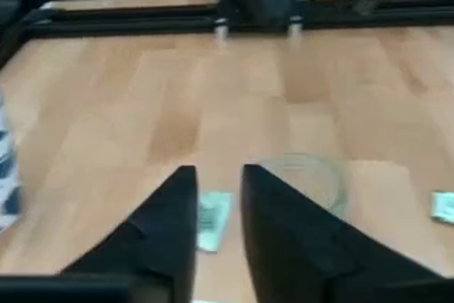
How far is the packet at (215,220) displaced vertically from the end effector's aim, in the end effector frame? Tell me briefly.
About 15.3 cm down.

Would moving the gripper 15 cm in its pointing direction leave it still before the packet at (215,220)? (yes/no)
Yes.

